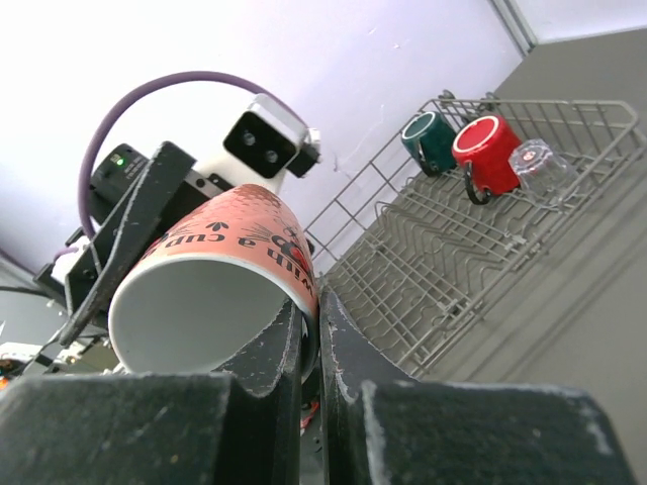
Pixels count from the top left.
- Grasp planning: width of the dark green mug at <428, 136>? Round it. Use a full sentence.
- Width-wise, the dark green mug at <428, 136> comes in at 0.08 m.
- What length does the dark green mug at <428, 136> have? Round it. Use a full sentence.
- A ruler laid along the dark green mug at <428, 136> would read about 0.12 m.
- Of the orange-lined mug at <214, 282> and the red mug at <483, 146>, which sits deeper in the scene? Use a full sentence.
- Of the orange-lined mug at <214, 282> and the red mug at <483, 146>, the one sitting further away is the red mug.
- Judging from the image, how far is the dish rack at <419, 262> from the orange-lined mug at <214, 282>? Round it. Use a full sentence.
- The Euclidean distance from the dish rack at <419, 262> to the orange-lined mug at <214, 282> measures 0.50 m.
